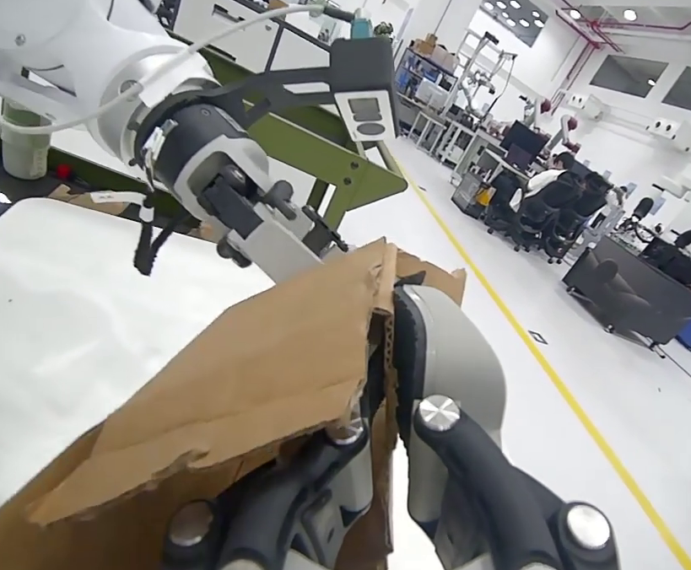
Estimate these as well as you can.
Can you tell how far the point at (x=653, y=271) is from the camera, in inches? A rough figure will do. about 126 in
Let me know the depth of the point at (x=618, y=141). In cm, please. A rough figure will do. about 735 cm
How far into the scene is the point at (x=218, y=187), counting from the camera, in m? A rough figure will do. about 0.23 m
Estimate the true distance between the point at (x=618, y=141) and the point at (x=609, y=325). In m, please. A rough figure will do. about 5.79 m
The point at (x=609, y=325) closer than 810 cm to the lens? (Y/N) Y
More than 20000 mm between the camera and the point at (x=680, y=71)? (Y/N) N
